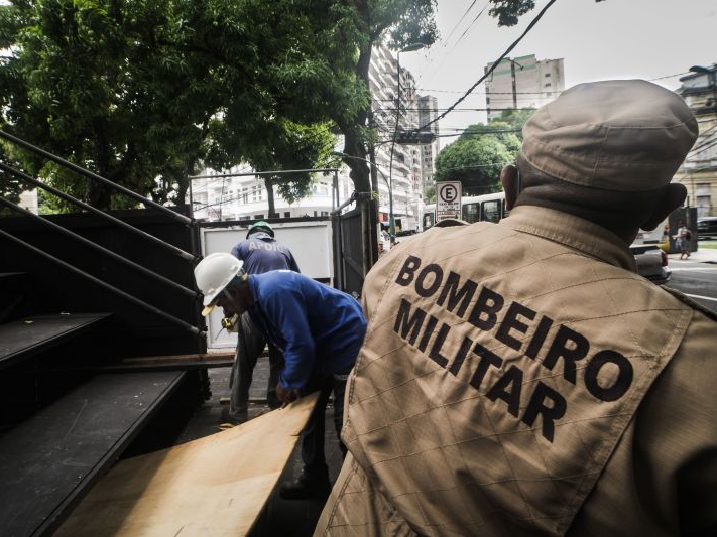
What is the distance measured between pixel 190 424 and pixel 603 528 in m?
4.16

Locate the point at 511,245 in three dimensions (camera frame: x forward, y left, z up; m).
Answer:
(0.82, -0.30, 0.05)

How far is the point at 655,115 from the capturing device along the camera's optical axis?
73 cm

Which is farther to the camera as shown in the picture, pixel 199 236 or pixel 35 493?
pixel 199 236

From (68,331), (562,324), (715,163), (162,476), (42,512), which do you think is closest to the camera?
(562,324)

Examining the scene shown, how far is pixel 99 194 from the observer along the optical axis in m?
12.0

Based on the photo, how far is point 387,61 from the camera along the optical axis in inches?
2691

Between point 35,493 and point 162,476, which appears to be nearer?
point 35,493

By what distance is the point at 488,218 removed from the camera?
23.5 metres

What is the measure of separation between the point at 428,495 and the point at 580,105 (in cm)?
81

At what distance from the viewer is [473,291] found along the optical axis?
2.74ft

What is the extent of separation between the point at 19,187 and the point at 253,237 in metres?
18.3

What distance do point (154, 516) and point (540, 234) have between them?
2177mm

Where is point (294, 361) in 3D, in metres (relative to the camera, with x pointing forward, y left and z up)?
(2.71, 0.41, -0.60)

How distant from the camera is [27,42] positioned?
9.75 m

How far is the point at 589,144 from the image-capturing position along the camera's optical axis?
0.74 metres

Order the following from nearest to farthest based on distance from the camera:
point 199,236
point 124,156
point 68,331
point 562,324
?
point 562,324
point 68,331
point 199,236
point 124,156

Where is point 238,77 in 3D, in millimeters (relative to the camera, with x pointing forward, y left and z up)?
(9136, 2589, 4148)

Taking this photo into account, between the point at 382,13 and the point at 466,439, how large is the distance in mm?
11120

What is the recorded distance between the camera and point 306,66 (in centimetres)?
864

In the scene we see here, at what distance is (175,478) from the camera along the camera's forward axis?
2283mm

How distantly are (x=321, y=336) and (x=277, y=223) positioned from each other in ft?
10.8

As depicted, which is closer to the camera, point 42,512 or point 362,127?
point 42,512
